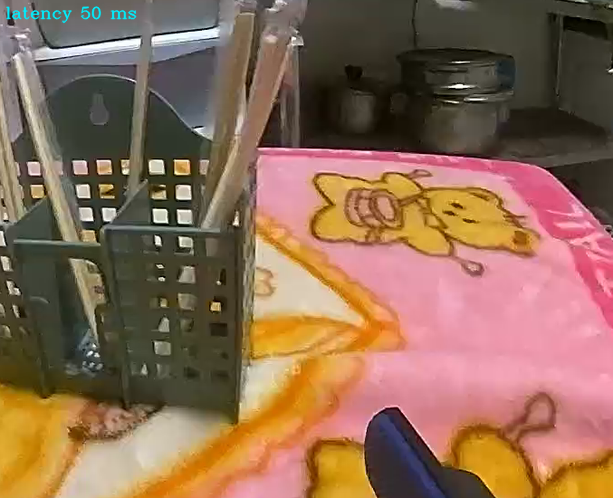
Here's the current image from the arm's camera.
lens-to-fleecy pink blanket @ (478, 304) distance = 382 mm
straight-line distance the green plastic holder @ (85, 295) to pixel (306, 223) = 256 mm
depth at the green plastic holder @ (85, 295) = 262 mm
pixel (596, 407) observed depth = 279 mm
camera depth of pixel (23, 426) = 253 mm
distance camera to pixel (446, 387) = 298 mm
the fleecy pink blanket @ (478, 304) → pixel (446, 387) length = 102 mm
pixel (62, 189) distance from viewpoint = 278 mm
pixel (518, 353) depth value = 336 mm
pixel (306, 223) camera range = 489 mm
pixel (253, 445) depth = 261 mm
